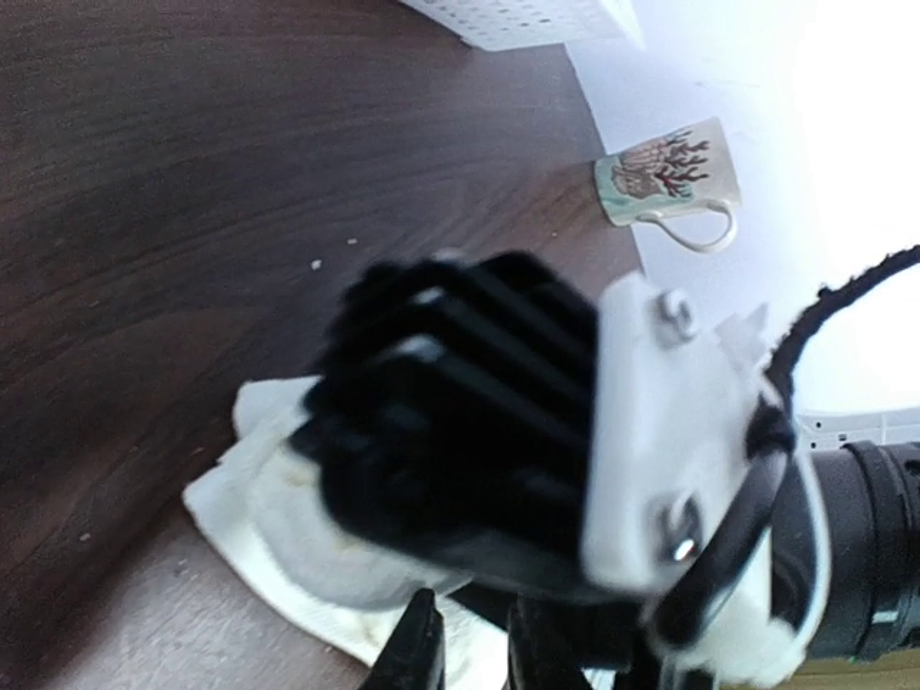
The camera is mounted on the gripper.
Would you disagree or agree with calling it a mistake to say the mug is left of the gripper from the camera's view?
agree

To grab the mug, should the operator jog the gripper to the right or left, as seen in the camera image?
right

